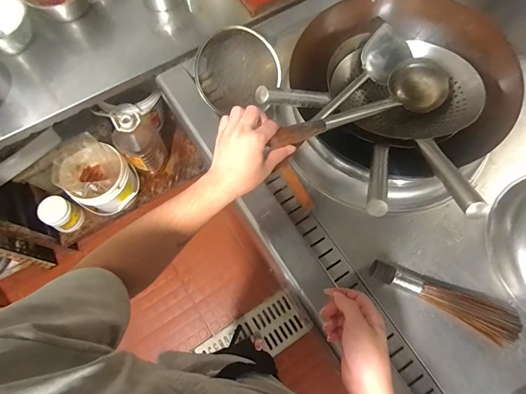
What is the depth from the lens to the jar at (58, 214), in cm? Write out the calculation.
Opposite edges: (40, 202), (80, 227)
True span parallel to the image plane ≈ 19.9 cm
Span in the image = √((80 − 40)² + (227 − 202)²) = 47 px
Focal length ≈ 330 px
Depth = focal length × true span ÷ span in the image = 330 × 19.9 ÷ 47 = 139.7 cm
